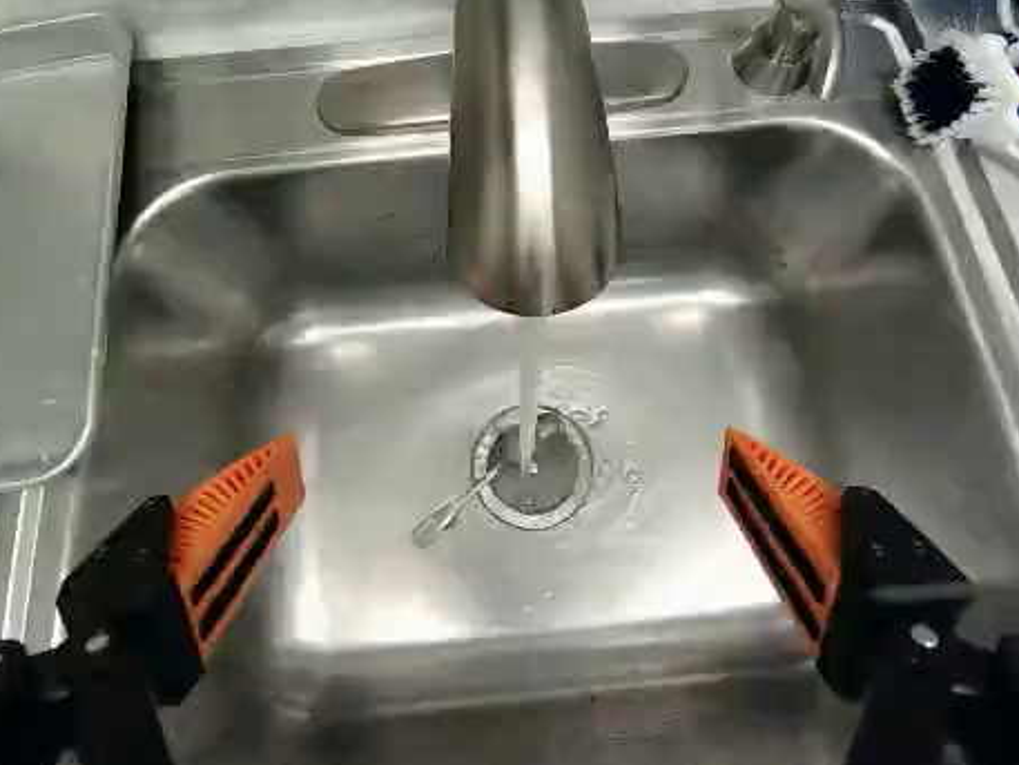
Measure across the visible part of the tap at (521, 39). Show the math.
True size ≈ 3.7 cm
Endpoints: (454, 41), (590, 37)
Size in the image = √((590 − 454)² + (41 − 37)²) = 136 px
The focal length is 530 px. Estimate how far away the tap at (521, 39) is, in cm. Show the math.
Depth = focal length × true size ÷ size in the image = 530 × 3.7 ÷ 136 = 14.4 cm
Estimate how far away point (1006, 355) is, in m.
0.315
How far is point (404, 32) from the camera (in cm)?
39.4
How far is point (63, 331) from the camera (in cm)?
31.6
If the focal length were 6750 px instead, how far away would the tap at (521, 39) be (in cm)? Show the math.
Depth = focal length × true size ÷ size in the image = 6750 × 3.7 ÷ 136 = 183.6 cm
